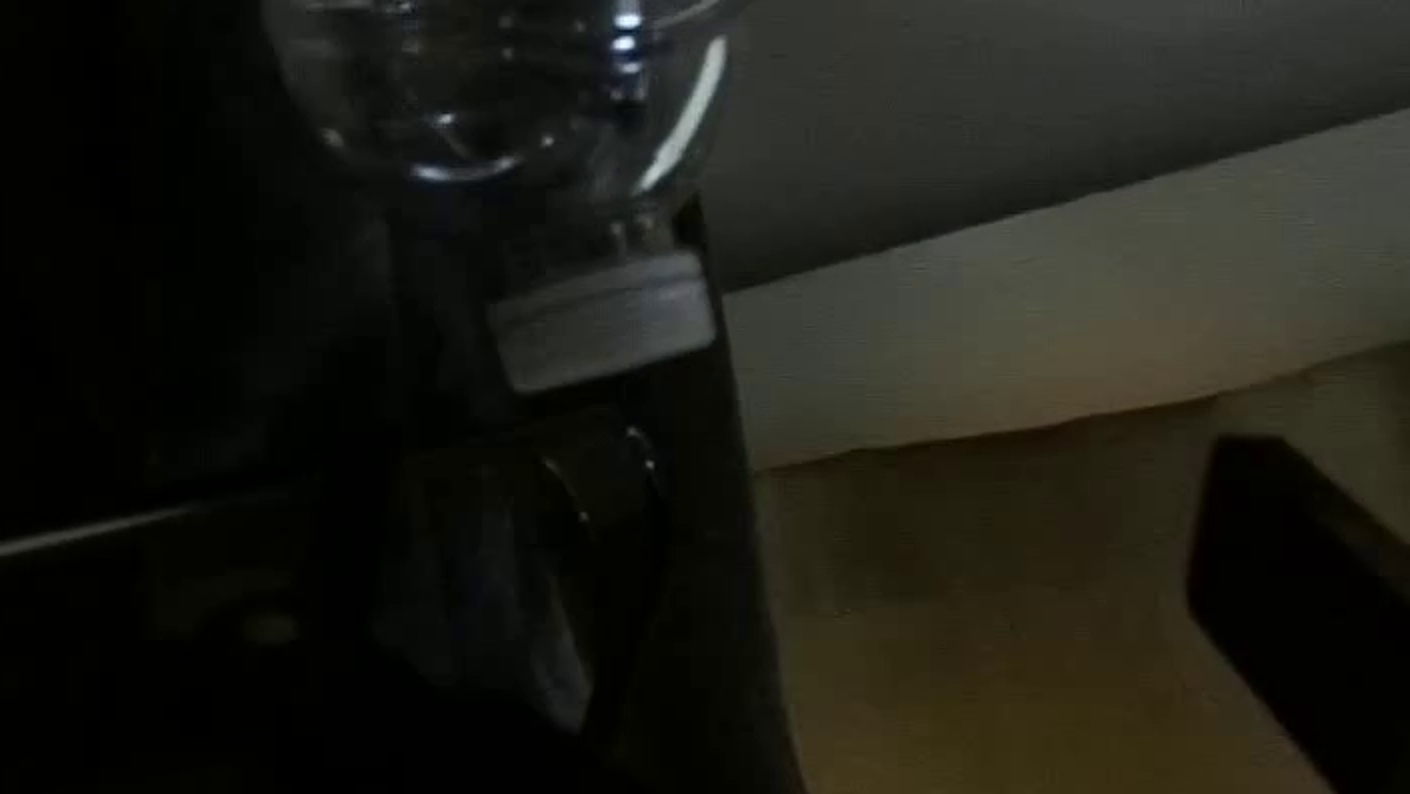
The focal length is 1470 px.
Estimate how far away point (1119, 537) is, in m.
0.637
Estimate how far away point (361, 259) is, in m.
0.277
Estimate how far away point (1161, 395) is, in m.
0.651
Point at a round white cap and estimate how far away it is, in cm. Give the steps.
Pixel: (617, 317)
Edge pixels: (499, 349), (706, 294)
Size in pixels = √((706 - 499)² + (349 - 294)²) = 214 px
Real size ≈ 2.7 cm
Distance from the camera = focal length · real size / size in pixels = 1470 · 2.7 / 214 = 18.5 cm
